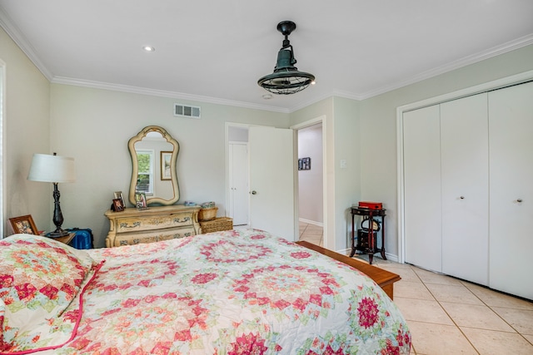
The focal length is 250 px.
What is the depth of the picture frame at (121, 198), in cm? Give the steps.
Opposite edges: (119, 190), (123, 209)
Actual span ≈ 24.0 cm
Apparent span = √((123 − 119)² + (209 − 190)²) = 19 px
Depth = focal length × actual span ÷ apparent span = 250 × 24.0 ÷ 19 = 315.8 cm
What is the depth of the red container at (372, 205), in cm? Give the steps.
Opposite edges: (358, 204), (382, 206)
Actual span ≈ 33.7 cm
Apparent span = √((382 − 358)² + (206 − 204)²) = 24 px
Depth = focal length × actual span ÷ apparent span = 250 × 33.7 ÷ 24 = 351.0 cm
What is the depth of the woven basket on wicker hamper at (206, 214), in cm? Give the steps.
Opposite edges: (198, 215), (217, 212)
Actual span ≈ 27.5 cm
Apparent span = √((217 − 198)² + (215 − 212)²) = 19 px
Depth = focal length × actual span ÷ apparent span = 250 × 27.5 ÷ 19 = 361.8 cm
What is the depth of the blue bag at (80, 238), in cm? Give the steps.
Opposite edges: (67, 230), (91, 230)
Actual span ≈ 27.2 cm
Apparent span = 91 − 67 = 24 px
Depth = focal length × actual span ÷ apparent span = 250 × 27.2 ÷ 24 = 283.3 cm
